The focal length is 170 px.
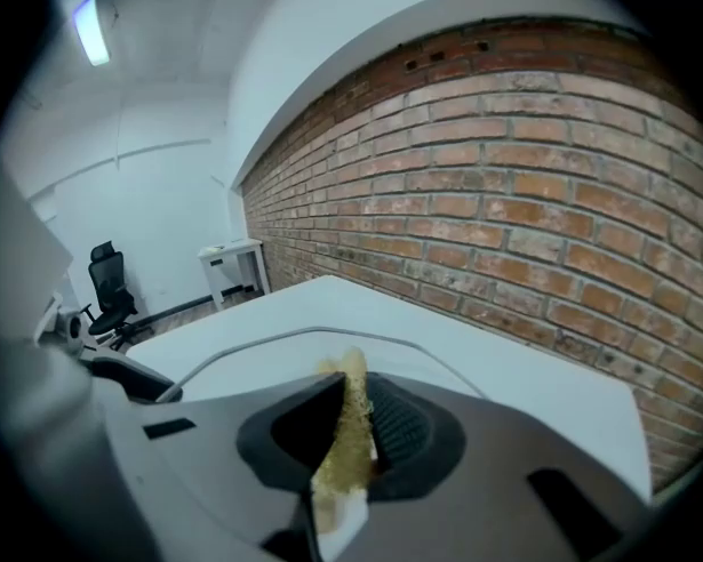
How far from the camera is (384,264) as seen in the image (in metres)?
0.533

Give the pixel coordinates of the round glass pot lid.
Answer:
(282, 338)

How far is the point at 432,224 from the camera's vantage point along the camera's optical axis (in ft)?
1.270

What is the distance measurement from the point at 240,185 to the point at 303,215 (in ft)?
5.306

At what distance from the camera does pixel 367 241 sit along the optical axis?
0.562m

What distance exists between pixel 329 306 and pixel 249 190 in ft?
5.851

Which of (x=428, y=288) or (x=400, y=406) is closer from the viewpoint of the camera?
(x=400, y=406)

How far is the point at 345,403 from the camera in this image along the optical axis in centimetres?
9.7

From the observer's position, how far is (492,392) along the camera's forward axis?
0.505 ft

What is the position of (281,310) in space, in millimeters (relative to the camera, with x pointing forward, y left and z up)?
(366, 155, -64)

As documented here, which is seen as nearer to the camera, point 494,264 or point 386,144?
point 494,264

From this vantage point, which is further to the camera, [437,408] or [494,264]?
[494,264]

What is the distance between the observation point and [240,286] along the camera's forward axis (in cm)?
225.1

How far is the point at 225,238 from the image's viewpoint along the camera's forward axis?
1935mm

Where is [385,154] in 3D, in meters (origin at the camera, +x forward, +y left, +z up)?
(0.420, -0.094, 0.355)

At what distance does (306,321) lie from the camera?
0.324m

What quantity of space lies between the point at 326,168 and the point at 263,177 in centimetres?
85.9

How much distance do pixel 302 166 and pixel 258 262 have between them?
112.1cm

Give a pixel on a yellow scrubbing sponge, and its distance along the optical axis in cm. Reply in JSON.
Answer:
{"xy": [346, 442], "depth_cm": 8.2}
